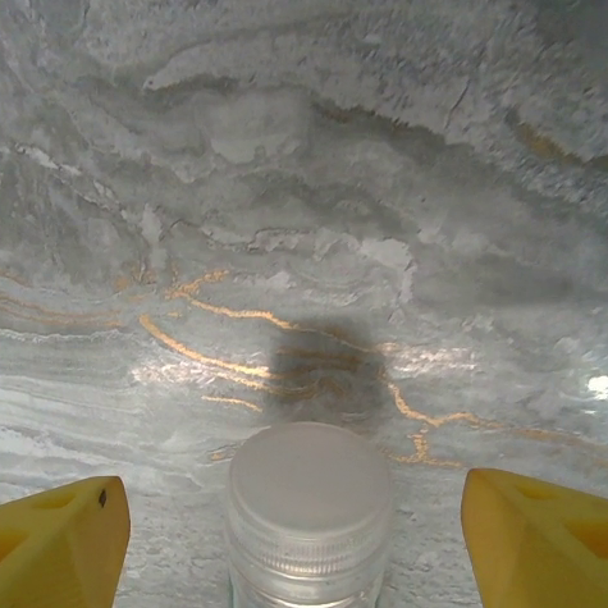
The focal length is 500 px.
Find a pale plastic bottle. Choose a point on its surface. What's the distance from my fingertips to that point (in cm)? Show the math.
Where the fingertips would meet: pixel (295, 497), depth ≈ 9.3 cm
Pale plastic bottle: pixel (309, 499), depth ≈ 11.5 cm
Ahead = object depth − fingertip depth = 11.5 − 9.3 = 2.2 cm
Right of the fingertips ≈ 0.3 cm
Down from the fingertips ≈ 0.9 cm
Straight-line distance = √(ahead² + right² + down²) = √(2.2² + 0.3² + 0.9²) = 2.4 cm
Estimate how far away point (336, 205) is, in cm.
11.9
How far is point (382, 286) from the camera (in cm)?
12.5
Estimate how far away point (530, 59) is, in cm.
10.1
